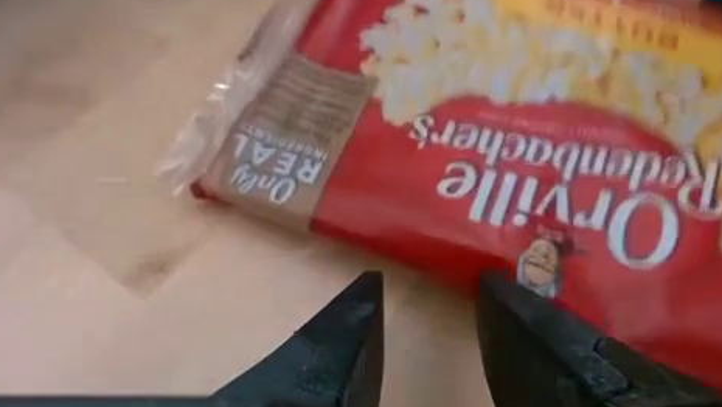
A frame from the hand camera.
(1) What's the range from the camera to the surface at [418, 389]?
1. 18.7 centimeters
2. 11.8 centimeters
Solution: 2
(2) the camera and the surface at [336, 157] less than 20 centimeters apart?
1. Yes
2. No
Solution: 1
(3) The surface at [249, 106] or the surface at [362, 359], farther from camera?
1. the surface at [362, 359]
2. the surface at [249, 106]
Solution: 2
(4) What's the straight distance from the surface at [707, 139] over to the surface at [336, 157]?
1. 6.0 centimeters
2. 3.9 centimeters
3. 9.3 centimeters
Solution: 3
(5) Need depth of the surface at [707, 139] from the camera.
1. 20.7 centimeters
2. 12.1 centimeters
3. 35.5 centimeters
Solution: 2
